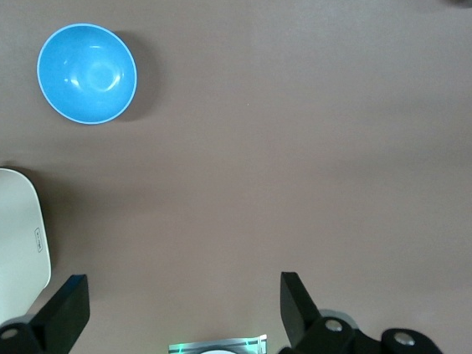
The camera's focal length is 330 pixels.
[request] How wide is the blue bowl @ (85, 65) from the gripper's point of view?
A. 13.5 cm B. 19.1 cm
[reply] A. 13.5 cm
